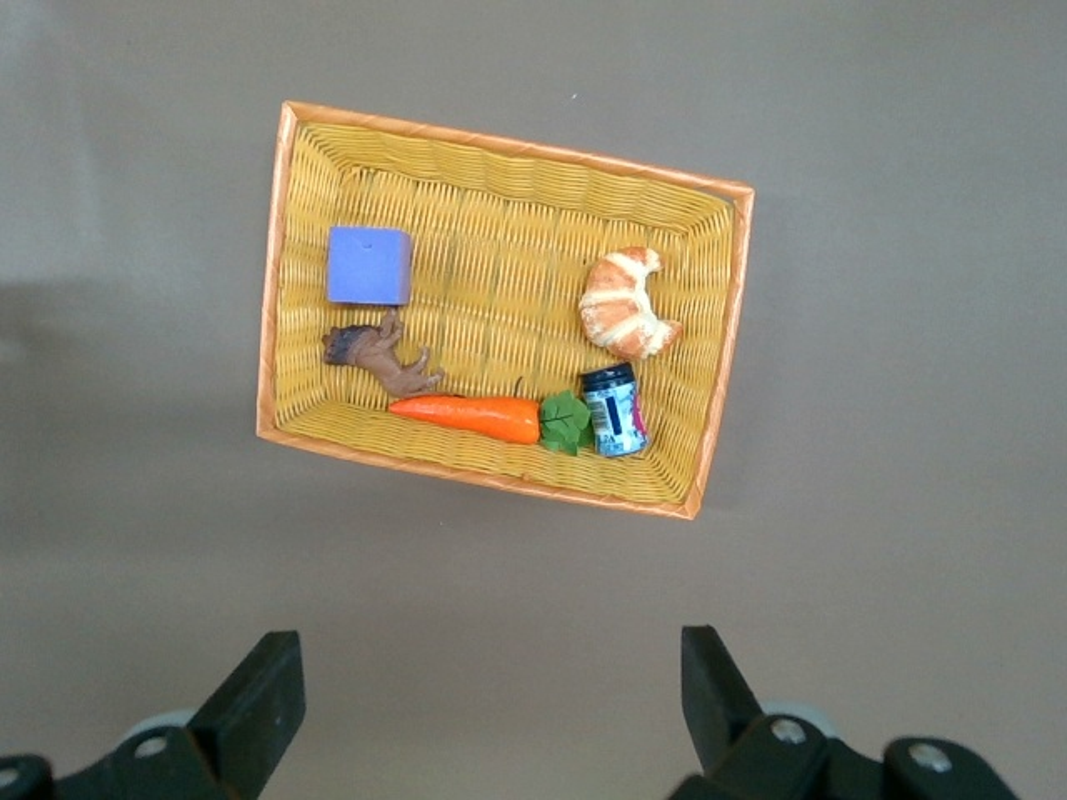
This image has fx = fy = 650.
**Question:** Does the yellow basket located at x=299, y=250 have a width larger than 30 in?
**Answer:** Nope

